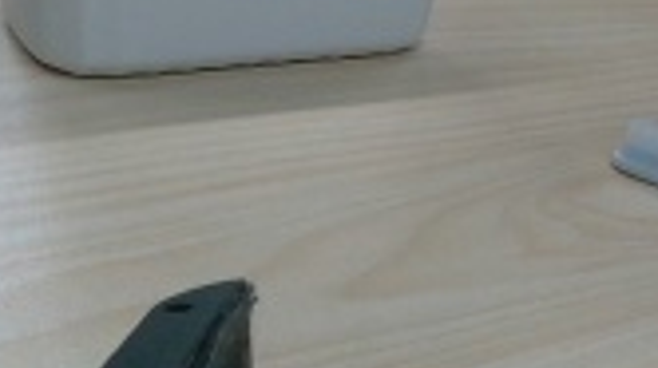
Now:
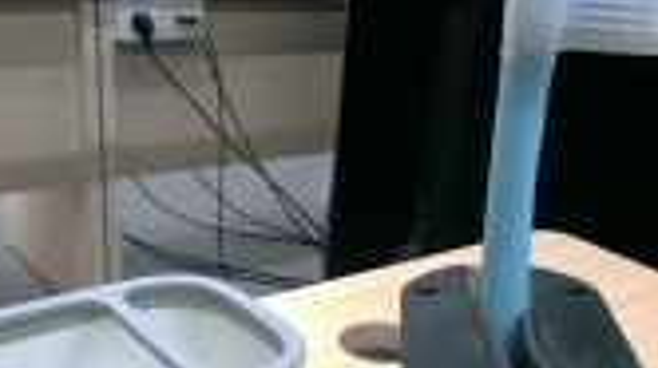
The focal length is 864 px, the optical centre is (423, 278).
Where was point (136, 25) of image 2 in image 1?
out of view
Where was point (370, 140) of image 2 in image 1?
out of view
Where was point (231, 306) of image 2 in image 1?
out of view
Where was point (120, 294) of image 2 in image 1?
out of view
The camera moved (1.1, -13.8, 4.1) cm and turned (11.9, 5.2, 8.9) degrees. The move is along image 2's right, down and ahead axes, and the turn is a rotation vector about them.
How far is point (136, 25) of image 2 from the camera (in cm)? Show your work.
Same point in image 1: out of view, so can't triangulate
Depth by eye ≈ 156.4 cm
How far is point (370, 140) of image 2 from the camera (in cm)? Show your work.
Same point in image 1: out of view, so can't triangulate
Depth by eye ≈ 153.9 cm
